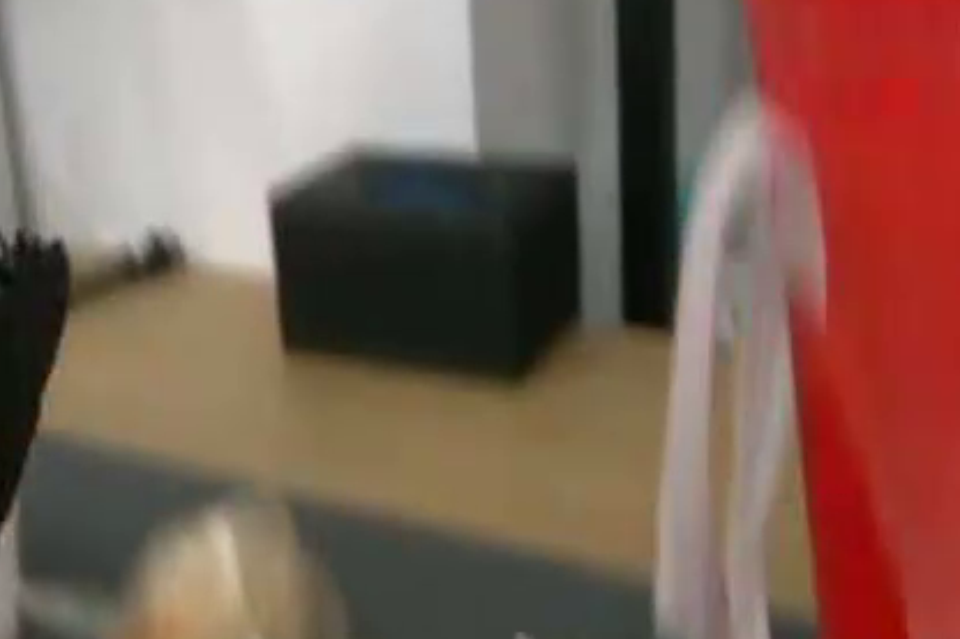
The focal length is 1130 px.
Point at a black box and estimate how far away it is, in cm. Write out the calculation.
Position in the image: (435, 261)
Edges: (274, 252), (578, 271)
Apparent size = √((578 - 274)² + (271 - 252)²) = 305 px
Real size ≈ 22.9 cm
Depth = focal length · real size / apparent size = 1130 · 22.9 / 305 = 84.8 cm
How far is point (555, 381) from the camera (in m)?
0.781
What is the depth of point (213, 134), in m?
1.052
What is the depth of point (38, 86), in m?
1.163
